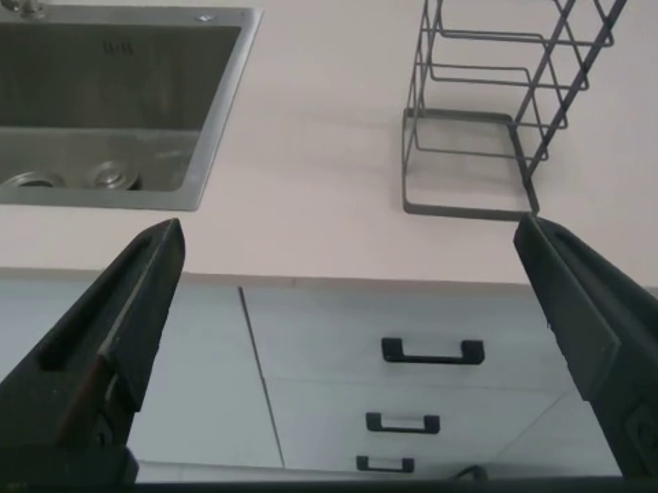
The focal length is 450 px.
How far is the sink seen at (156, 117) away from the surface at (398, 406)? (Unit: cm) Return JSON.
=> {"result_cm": 58.3}
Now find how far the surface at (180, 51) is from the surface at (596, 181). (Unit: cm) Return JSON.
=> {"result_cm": 58.2}
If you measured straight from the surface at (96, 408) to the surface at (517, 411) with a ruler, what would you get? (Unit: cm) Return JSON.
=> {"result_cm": 61.1}
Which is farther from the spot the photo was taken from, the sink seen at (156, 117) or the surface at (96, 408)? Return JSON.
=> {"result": "sink seen at (156, 117)"}
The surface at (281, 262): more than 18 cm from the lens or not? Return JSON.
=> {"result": true}
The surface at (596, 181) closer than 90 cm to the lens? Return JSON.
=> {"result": true}
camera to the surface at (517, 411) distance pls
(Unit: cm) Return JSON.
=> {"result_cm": 58.2}
